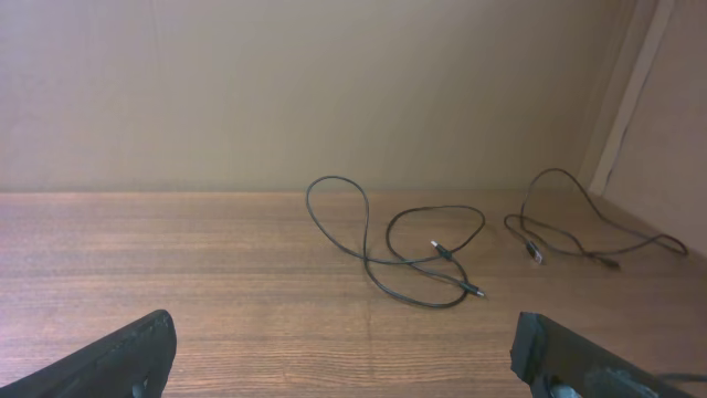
From where the picture was taken, the surface at 631,306 is about 39.1 centimeters away.
The distance of the surface at 533,290 from the surface at 613,200 is about 37.5 centimeters.
Straight-line distance, the surface at 450,374 to the surface at 629,209: 52.3 centimeters.
